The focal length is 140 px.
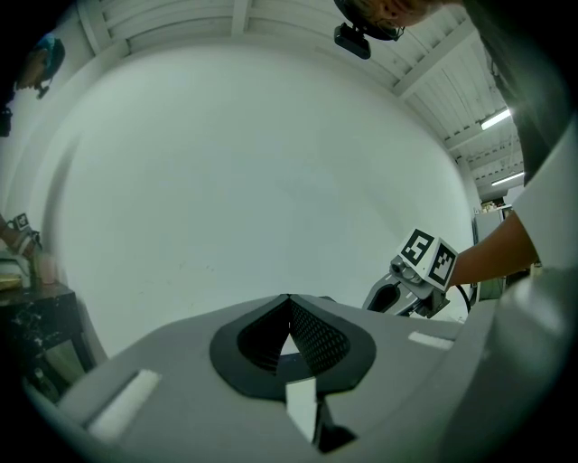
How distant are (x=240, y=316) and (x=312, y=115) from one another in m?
0.66

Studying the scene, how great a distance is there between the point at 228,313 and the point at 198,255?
285mm

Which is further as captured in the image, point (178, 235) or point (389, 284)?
point (178, 235)

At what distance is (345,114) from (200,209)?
737mm

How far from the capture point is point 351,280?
0.40 metres

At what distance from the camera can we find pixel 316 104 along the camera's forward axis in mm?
474

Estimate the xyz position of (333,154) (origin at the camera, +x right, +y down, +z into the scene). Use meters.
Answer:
(0.162, -0.278, 0.449)

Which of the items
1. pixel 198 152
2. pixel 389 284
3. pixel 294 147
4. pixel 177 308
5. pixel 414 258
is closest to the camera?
pixel 414 258

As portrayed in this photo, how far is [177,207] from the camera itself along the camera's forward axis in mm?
289

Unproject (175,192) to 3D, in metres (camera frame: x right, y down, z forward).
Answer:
(-0.300, -0.100, 0.291)

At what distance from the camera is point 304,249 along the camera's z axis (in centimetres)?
37.0

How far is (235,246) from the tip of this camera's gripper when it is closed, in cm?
25.3

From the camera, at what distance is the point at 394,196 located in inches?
20.41

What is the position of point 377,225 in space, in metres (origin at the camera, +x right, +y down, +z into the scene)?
(0.328, -0.017, 0.461)

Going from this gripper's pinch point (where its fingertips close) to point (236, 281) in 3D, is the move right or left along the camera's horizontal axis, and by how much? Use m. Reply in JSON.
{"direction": "left", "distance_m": 0.138}

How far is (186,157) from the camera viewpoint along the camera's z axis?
308mm

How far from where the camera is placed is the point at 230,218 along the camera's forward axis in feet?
1.07

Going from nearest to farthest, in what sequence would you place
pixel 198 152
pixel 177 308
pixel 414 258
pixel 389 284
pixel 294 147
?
pixel 414 258
pixel 389 284
pixel 177 308
pixel 198 152
pixel 294 147

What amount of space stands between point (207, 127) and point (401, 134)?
1099mm

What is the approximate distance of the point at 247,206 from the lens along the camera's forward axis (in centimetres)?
34.1

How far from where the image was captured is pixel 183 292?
266 mm

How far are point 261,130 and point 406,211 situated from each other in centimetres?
71.7

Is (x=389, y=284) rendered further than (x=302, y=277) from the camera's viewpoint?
No

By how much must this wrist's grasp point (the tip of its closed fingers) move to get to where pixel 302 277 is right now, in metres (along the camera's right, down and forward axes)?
(0.026, 0.074, 0.247)

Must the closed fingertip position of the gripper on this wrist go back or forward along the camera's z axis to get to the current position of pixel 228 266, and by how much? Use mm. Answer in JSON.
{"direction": "forward", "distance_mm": 199}

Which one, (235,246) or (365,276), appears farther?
(365,276)

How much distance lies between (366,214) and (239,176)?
17.09 inches
